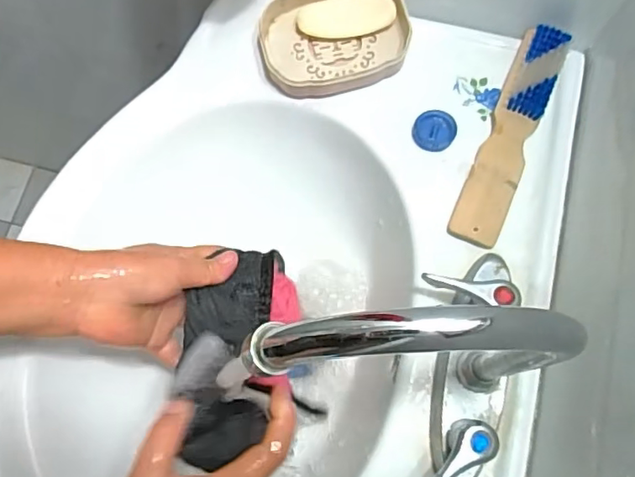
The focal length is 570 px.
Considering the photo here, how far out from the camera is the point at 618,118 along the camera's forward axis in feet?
1.62

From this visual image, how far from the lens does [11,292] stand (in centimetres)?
34.6

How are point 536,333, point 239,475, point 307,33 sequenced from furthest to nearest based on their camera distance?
point 307,33, point 239,475, point 536,333

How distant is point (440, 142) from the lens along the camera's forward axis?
49.5 centimetres

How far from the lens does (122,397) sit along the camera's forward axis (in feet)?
1.63

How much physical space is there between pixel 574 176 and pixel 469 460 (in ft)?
0.84

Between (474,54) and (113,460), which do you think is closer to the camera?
(113,460)

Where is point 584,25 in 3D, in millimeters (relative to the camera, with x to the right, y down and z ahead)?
(236, -189, 505)

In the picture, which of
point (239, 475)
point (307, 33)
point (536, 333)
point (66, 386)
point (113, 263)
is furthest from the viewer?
point (307, 33)

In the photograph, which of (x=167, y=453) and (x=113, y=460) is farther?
(x=113, y=460)

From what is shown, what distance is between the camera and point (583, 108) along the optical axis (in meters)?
0.51

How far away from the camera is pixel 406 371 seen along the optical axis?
1.446ft

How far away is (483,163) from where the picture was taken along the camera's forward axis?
480 millimetres

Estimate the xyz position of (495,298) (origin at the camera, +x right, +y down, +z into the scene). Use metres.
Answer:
(0.126, 0.042, 0.404)

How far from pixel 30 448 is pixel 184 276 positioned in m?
0.17

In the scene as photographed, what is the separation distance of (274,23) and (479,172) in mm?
233

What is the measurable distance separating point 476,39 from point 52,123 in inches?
40.45

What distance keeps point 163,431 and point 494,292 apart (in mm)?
241

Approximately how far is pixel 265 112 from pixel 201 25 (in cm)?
10.7

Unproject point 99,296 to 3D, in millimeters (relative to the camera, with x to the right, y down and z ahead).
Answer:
(-145, 39, 377)

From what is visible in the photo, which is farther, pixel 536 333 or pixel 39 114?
pixel 39 114

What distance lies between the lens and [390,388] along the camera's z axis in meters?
0.45

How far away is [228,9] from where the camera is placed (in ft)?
1.76
